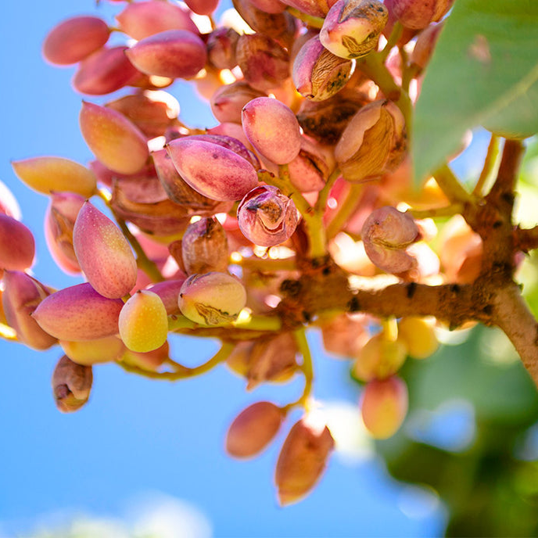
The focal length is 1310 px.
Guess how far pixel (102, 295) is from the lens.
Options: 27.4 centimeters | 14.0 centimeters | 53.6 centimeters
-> 27.4 centimeters
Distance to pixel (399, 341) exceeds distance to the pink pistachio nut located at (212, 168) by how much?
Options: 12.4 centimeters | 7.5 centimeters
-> 7.5 centimeters
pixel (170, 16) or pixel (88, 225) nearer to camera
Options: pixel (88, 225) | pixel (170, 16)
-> pixel (88, 225)
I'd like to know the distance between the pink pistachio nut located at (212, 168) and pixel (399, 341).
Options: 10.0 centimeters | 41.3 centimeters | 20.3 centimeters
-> 10.0 centimeters
